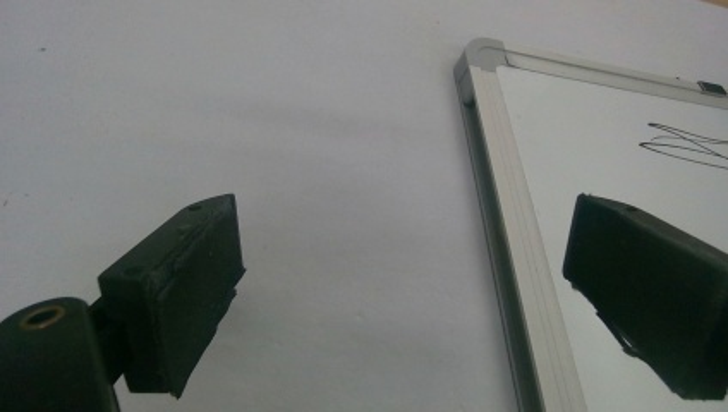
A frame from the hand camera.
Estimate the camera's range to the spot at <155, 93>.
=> About 0.149 m from the camera.
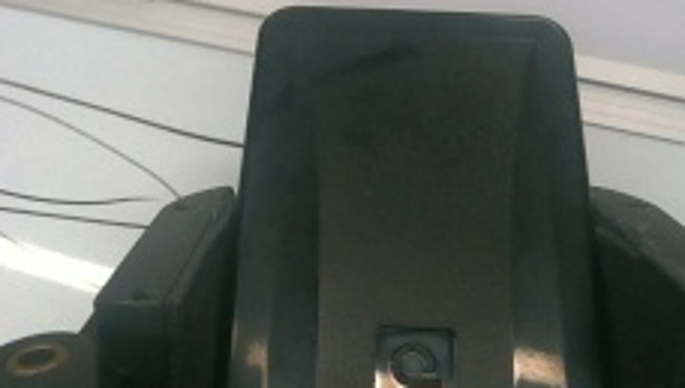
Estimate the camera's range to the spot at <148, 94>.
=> About 0.157 m from the camera.
